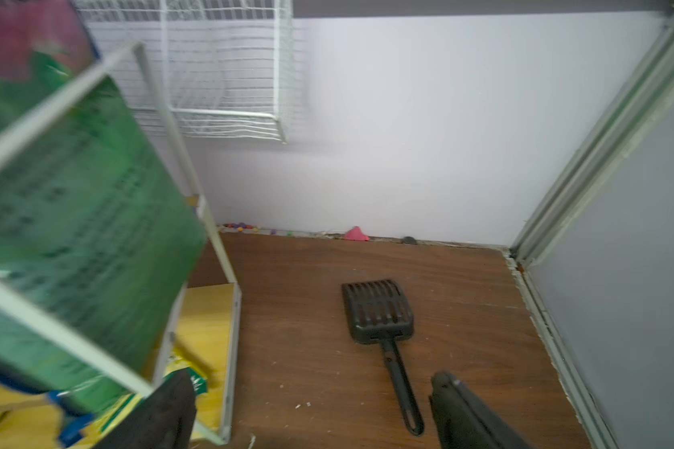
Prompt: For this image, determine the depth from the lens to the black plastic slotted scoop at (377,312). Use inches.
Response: 16

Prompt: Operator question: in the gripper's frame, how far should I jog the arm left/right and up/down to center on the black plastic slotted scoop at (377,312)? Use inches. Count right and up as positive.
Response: [4, -8]

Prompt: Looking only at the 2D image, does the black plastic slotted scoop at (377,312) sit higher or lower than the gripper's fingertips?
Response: higher

